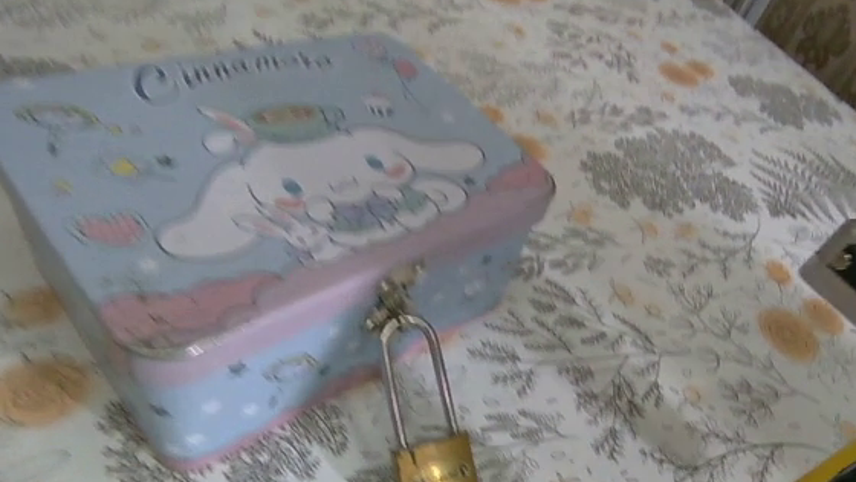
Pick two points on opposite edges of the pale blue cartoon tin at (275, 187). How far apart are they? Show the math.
Actual size: about 13.8 cm
Edge pixels: (204, 57), (372, 364)
Size in pixels = sqrt((372 - 204)^2 + (364 - 57)^2) = 350 px
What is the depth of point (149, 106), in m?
0.208
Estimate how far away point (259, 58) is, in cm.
24.4
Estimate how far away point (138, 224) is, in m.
0.176
